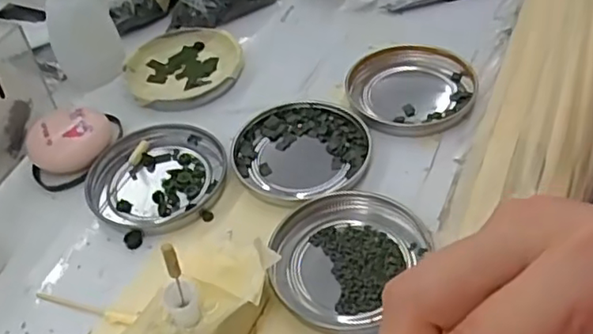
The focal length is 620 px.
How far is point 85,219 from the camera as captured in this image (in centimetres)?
34.3

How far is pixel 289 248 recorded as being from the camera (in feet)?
1.03

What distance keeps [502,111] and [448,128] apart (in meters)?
0.03

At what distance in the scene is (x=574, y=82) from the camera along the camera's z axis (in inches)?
14.62

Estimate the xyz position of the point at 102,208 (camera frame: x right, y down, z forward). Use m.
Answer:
(-0.111, 0.024, 0.351)

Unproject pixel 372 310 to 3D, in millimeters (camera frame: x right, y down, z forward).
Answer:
(35, 66, 285)

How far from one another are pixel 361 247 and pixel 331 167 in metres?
0.06

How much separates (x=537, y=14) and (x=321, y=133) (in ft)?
0.58

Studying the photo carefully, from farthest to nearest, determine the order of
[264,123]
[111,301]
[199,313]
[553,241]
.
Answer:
1. [264,123]
2. [111,301]
3. [199,313]
4. [553,241]

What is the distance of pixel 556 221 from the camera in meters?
0.16

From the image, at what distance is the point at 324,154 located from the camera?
36.3 cm

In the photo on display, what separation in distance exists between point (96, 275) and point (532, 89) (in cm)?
26.8

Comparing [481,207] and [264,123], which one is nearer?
[481,207]

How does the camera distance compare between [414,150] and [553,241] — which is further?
[414,150]

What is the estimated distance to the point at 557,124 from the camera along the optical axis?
0.35 metres

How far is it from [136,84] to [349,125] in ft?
0.50

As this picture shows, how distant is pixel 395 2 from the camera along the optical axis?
45.5 centimetres

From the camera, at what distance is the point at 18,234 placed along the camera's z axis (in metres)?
0.34

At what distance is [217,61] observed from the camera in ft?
1.43

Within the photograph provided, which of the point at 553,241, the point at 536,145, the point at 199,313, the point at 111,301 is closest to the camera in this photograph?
the point at 553,241

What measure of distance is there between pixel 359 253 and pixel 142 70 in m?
0.22

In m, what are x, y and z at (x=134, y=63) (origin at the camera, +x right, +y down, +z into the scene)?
(-0.115, -0.073, 0.437)

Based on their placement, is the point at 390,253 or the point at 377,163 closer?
the point at 390,253
